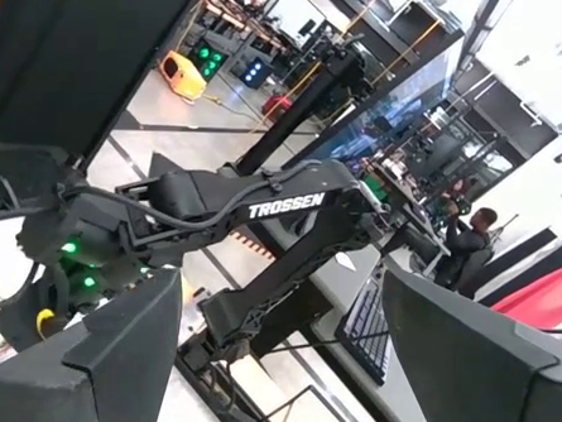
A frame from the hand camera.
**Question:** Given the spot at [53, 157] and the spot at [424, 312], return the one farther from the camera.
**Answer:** spot at [53, 157]

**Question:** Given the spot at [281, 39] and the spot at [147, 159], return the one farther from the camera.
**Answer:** spot at [281, 39]

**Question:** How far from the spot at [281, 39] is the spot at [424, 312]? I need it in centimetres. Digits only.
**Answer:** 531.8

